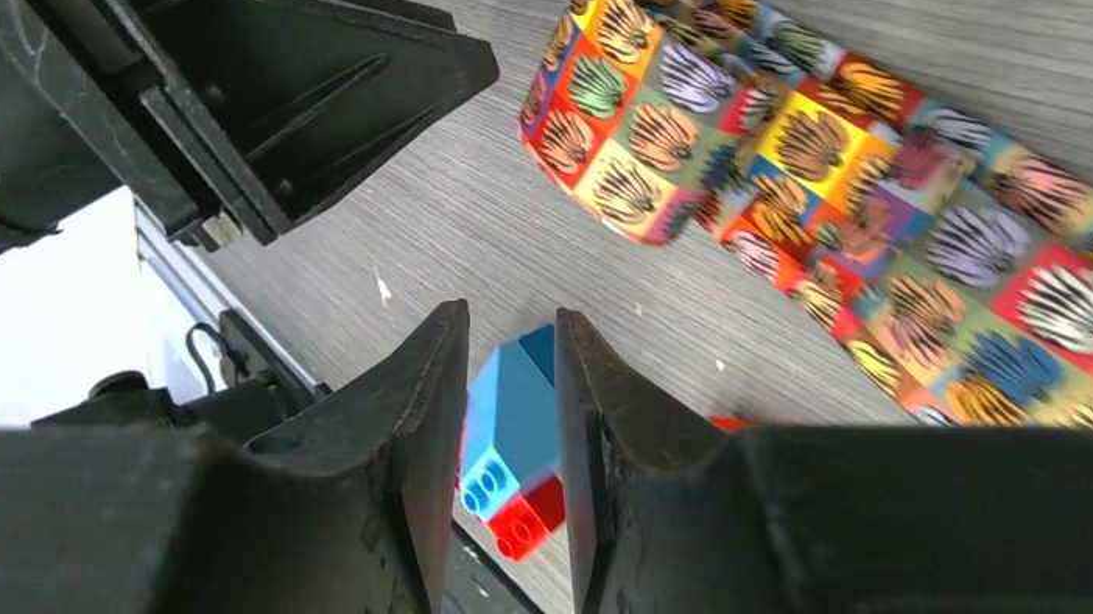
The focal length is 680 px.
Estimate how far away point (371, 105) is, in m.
0.19
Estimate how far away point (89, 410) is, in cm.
38.8
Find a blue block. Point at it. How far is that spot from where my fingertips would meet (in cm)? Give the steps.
Where the fingertips would meet: at (506, 318), depth ≈ 14.9 cm
Blue block: at (509, 449), depth ≈ 22.8 cm
Forward = object depth − fingertip depth = 22.8 − 14.9 = 7.9 cm
Right of the fingertips ≈ -0.1 cm
Down from the fingertips ≈ 5.3 cm
Straight-line distance = √(forward² + right² + down²) = √(7.9² + (-0.1)² + 5.3²) = 9.5 cm
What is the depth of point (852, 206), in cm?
17.0
